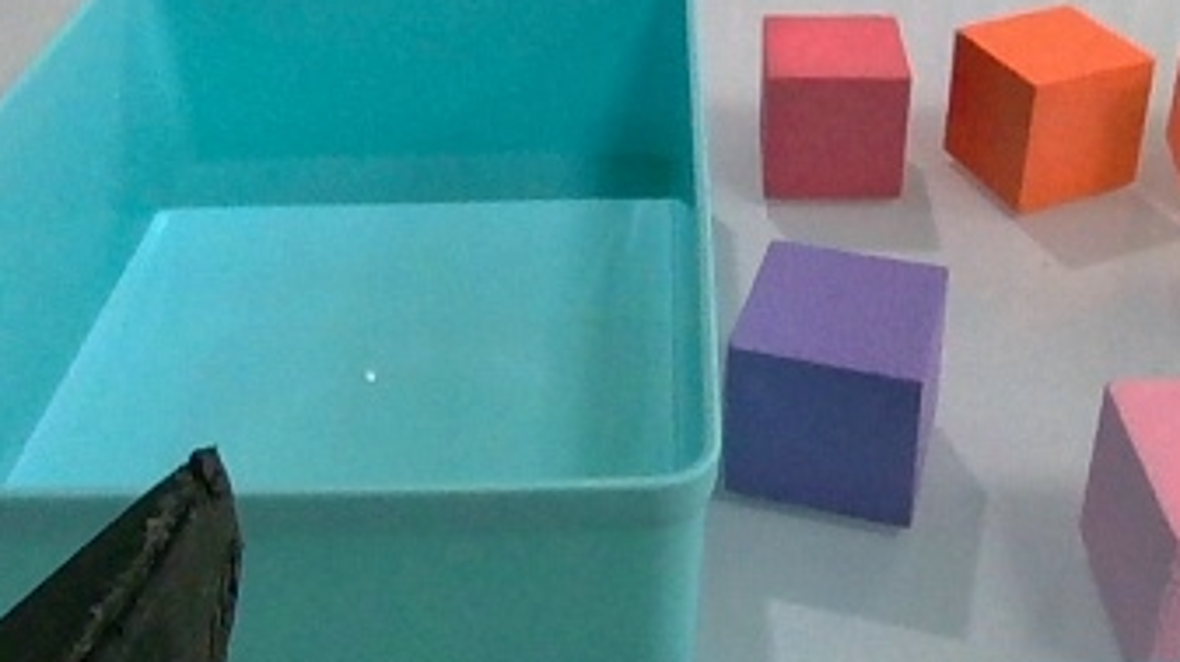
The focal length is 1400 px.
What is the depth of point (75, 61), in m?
0.534
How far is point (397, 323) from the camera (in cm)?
53.3
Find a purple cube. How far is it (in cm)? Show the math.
Pixel: (835, 383)
Edge pixels: (811, 508), (851, 252)
Size in pixels = sqrt((851 - 811)^2 + (508 - 252)^2) = 259 px
Real size: about 8.0 cm
Depth = focal length * real size / size in pixels = 1400 * 8.0 / 259 = 43.2 cm
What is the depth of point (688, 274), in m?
0.551
